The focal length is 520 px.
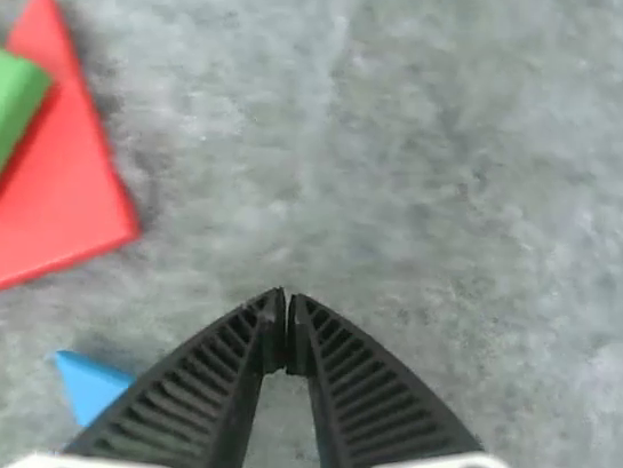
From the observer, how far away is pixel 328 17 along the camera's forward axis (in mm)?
139

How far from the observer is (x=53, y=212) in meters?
0.125

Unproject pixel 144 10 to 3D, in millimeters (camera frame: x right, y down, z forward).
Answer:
(-44, -58, 134)

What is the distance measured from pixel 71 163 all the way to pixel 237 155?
0.132 ft

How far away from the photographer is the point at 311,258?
136 millimetres

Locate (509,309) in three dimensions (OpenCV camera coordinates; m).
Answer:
(0.053, 0.020, 0.141)

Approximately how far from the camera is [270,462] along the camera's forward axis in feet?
0.437

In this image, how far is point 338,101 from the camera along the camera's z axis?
138mm

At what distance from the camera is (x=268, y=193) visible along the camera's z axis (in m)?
0.136

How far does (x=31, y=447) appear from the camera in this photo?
0.420 feet

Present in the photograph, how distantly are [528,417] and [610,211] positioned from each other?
6.0 centimetres

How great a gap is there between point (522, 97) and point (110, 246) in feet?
0.379

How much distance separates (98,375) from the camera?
121mm

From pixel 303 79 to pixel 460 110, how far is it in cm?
4.3

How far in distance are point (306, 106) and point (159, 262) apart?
0.183 feet

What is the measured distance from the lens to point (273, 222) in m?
0.135

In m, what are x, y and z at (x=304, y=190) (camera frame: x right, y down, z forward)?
(-0.002, -0.011, 0.136)
